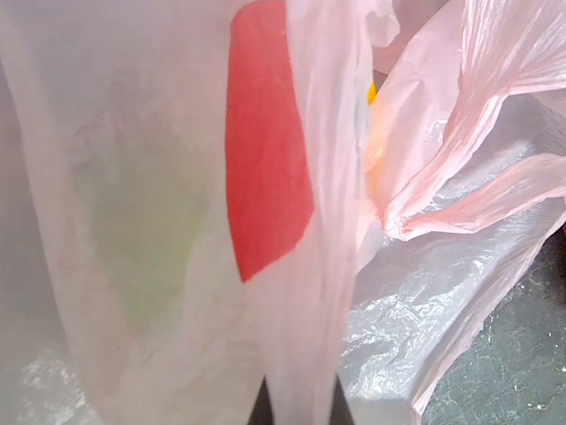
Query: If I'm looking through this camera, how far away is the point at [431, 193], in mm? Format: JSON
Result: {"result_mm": 194}
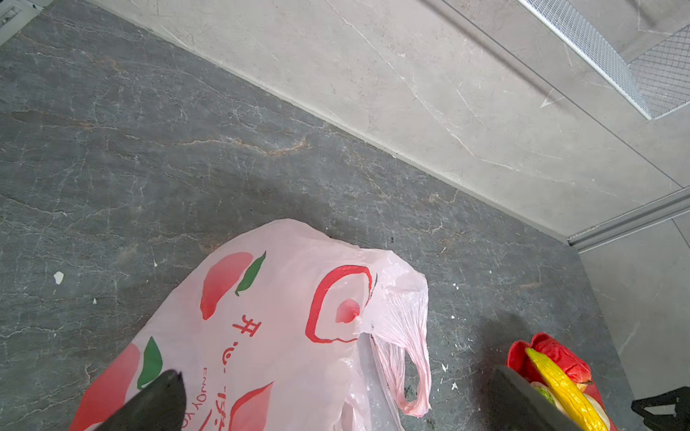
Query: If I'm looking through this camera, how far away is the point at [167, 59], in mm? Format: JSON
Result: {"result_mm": 416}
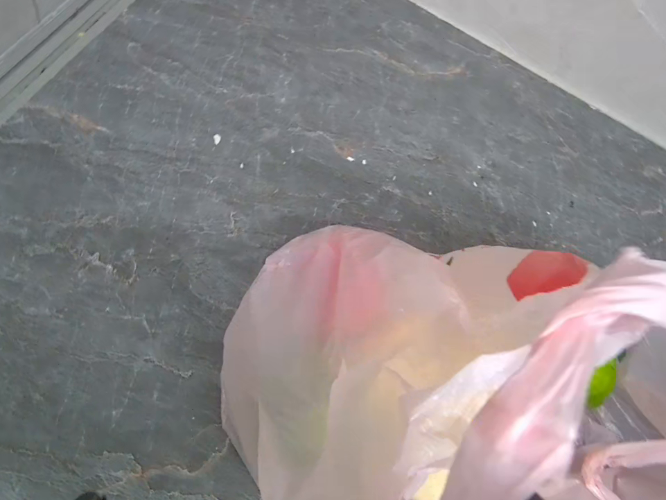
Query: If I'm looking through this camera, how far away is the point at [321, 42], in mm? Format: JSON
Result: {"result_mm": 528}
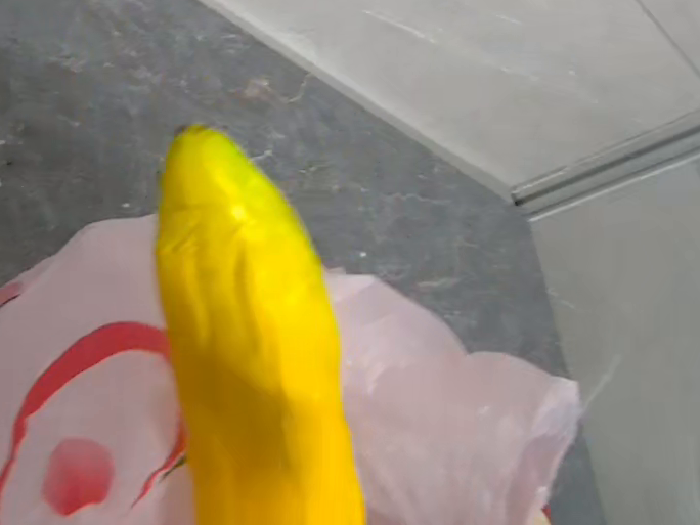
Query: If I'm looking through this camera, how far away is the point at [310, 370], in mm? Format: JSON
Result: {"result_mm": 116}
